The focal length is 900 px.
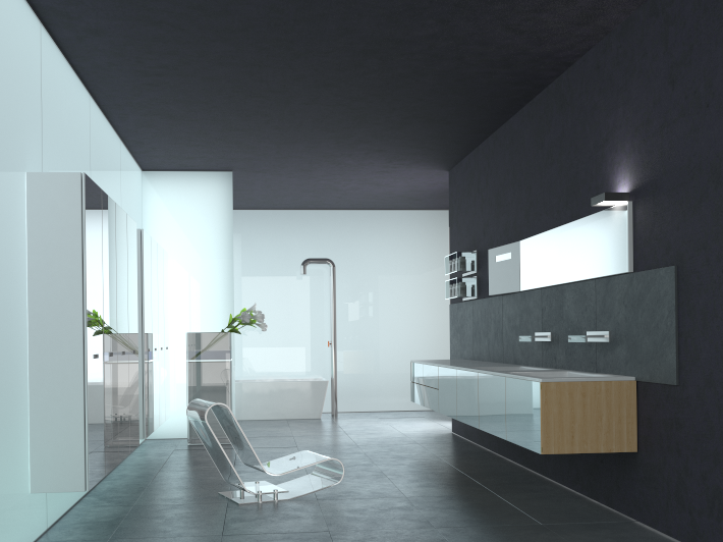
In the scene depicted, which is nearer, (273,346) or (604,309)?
(604,309)

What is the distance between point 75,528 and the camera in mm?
6620

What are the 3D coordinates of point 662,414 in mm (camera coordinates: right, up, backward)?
(2100, -1000, -6278)

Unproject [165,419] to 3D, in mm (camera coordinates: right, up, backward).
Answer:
(-2513, -1898, -11433)

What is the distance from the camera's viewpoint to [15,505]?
18.8 feet

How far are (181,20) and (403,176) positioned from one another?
7.04m

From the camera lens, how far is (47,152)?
693cm

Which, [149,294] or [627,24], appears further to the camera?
[149,294]

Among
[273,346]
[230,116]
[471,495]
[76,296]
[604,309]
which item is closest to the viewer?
[76,296]

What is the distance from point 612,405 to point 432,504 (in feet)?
5.76

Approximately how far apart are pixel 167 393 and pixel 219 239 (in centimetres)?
237

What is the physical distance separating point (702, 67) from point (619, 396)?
2.37 metres

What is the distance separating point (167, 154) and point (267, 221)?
511cm

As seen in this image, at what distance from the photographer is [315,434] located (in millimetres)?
12932

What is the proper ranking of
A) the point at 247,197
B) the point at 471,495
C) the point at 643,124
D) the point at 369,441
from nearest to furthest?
the point at 643,124, the point at 471,495, the point at 369,441, the point at 247,197

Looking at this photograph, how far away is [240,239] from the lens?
1667 centimetres

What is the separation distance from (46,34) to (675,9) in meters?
4.58

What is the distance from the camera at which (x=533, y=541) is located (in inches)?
238

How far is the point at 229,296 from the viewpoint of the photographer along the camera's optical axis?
12.8 metres

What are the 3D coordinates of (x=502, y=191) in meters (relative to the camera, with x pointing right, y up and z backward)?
(1.60, 0.90, -10.40)

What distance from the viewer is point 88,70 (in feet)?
26.5

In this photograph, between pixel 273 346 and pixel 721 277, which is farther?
pixel 273 346

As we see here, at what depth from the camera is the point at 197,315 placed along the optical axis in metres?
12.7
